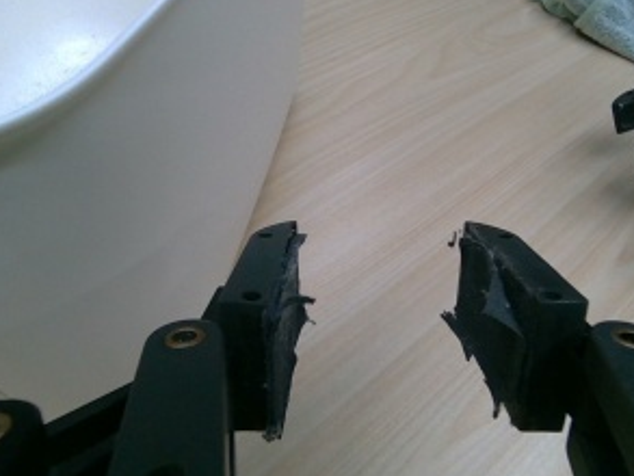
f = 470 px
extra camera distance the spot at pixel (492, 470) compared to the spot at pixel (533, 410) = 10.4 centimeters
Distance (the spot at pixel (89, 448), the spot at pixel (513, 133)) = 31.3 centimeters
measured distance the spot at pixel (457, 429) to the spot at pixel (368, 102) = 21.7 centimeters
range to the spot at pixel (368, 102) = 32.1 centimeters
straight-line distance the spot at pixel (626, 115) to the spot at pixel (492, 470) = 22.1 centimeters
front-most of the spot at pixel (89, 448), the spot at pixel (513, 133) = the spot at pixel (89, 448)
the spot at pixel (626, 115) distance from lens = 27.0 centimeters
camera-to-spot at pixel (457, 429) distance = 19.1 centimeters
